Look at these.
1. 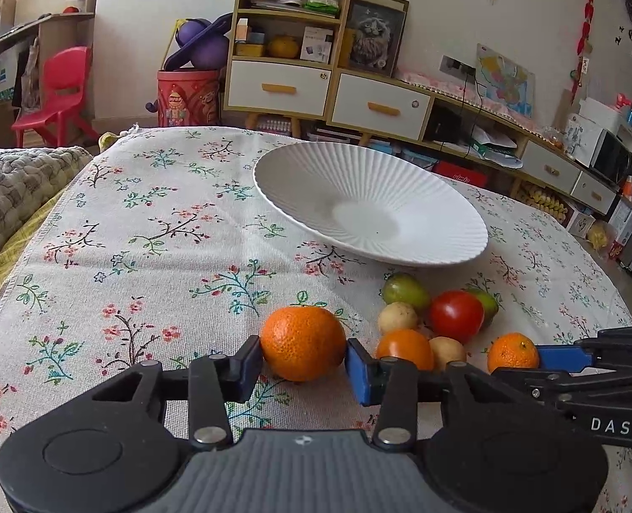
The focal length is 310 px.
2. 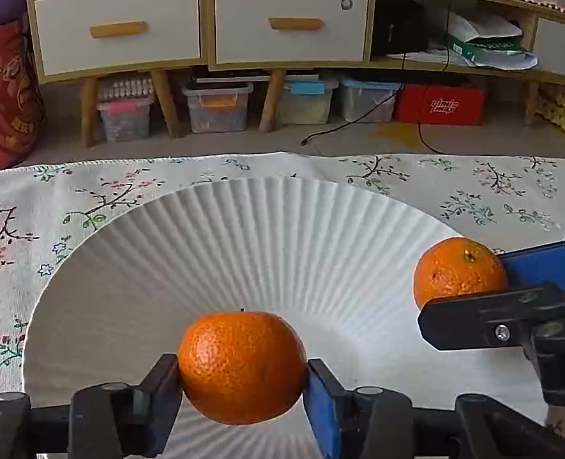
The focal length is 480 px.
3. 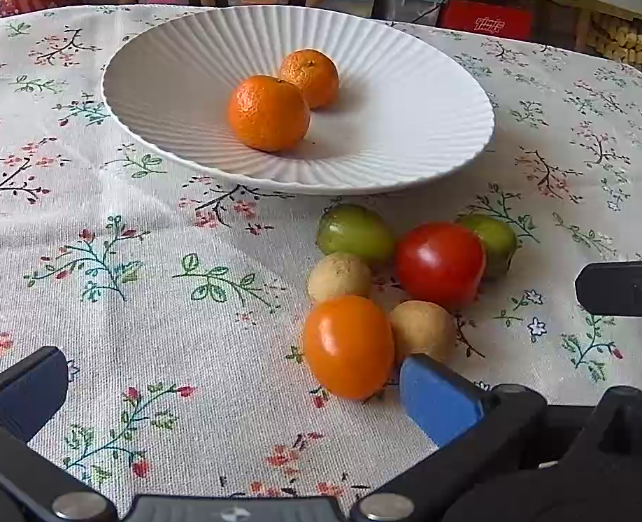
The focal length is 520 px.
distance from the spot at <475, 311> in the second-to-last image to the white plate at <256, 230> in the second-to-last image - 13.7 cm
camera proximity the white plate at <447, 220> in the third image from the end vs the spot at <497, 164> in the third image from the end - The white plate at <447, 220> in the third image from the end
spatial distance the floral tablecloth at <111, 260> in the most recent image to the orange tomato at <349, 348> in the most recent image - 10.8 cm
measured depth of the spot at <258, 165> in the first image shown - 25.5 cm
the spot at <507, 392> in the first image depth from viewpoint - 7.1 cm
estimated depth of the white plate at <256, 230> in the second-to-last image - 25.0 cm
